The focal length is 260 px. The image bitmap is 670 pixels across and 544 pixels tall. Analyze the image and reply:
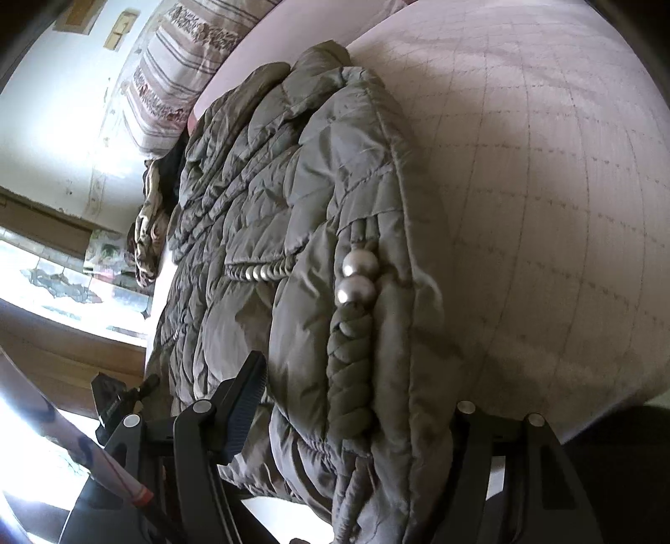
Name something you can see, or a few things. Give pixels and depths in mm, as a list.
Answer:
- crumpled patterned cloth (149, 234): 833 mm

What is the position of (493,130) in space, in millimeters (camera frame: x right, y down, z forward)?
(103, -100, 116)

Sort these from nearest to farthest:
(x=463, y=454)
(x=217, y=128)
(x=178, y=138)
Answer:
(x=463, y=454) < (x=217, y=128) < (x=178, y=138)

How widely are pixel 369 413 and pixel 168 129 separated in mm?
936

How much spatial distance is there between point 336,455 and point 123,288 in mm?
1468

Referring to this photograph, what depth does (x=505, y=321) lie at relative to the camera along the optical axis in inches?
3.79

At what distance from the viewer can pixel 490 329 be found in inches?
3.96

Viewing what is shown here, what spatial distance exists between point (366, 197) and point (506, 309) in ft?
0.269

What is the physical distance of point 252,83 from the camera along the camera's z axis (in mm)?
245

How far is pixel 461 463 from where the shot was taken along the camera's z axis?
0.048 metres

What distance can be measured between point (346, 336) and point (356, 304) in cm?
1.2

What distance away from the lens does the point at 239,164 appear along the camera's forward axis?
9.77 inches

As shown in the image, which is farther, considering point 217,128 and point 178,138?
point 178,138

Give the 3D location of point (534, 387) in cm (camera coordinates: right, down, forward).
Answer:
(8.6, 4.2, 7.8)

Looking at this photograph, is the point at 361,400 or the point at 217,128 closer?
the point at 361,400

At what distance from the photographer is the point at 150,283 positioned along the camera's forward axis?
0.865 meters

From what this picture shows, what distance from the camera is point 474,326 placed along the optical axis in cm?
10.7

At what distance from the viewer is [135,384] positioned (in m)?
0.891
